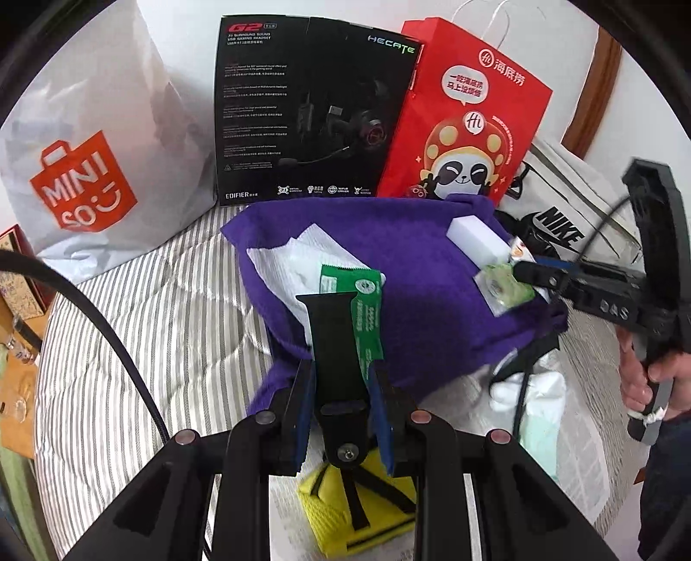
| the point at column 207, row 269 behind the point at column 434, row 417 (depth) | 0.16 m |
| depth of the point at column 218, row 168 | 0.25 m |
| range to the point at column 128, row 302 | 0.19 m |
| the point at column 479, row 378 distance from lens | 0.21 m |
